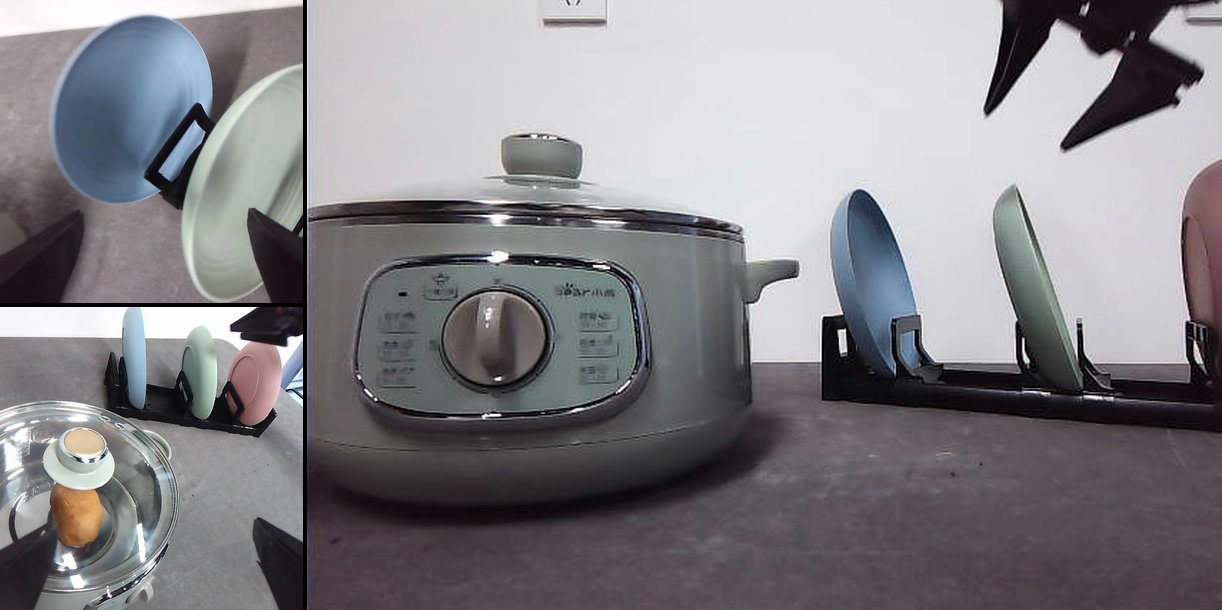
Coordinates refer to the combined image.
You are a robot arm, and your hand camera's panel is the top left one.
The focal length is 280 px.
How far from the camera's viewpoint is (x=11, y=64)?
0.624 meters

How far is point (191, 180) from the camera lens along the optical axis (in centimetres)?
18.3

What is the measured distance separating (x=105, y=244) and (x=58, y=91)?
0.730ft

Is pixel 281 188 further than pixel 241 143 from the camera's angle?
Yes

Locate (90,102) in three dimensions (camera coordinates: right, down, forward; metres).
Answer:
(-0.059, -0.048, 0.278)

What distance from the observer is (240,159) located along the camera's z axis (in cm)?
22.4

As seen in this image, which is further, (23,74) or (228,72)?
(23,74)

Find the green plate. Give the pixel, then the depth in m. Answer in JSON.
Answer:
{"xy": [268, 183], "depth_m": 0.266}

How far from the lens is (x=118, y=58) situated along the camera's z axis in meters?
0.281

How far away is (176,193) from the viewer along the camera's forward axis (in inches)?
13.62

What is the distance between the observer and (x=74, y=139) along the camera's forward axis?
0.274m

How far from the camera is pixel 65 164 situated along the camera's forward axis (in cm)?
26.8

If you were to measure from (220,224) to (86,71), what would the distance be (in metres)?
0.177

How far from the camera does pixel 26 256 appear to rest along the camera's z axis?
0.087 m

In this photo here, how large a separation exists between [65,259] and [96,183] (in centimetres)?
19.8

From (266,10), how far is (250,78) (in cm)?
12.6

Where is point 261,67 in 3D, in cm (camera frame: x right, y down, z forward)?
(15.6, -11.9, 39.9)

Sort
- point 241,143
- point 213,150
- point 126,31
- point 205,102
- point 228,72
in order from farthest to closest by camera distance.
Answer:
point 228,72 > point 205,102 > point 126,31 > point 241,143 > point 213,150
